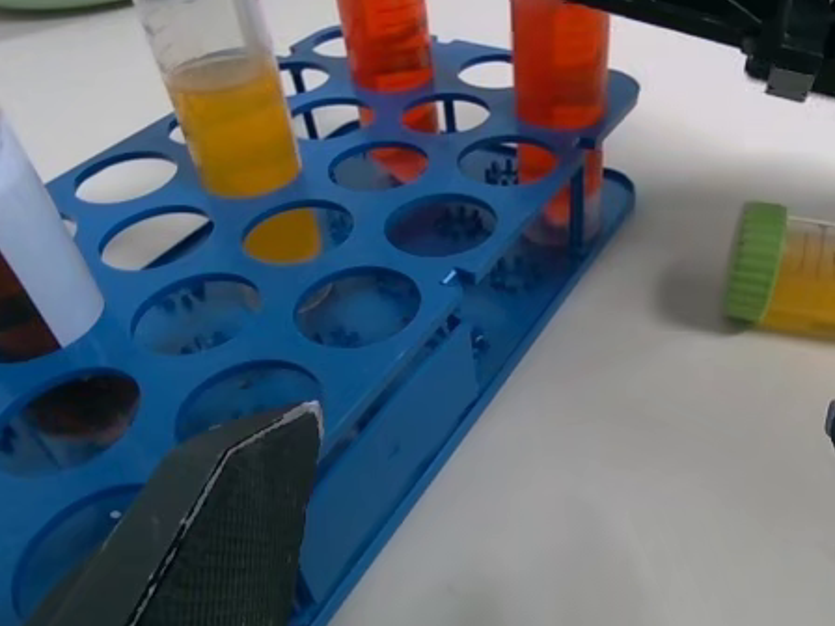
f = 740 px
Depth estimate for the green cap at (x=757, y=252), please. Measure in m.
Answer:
0.20 m
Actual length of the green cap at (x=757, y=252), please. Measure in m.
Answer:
0.03 m
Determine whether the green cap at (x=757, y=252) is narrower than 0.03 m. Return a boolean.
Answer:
true
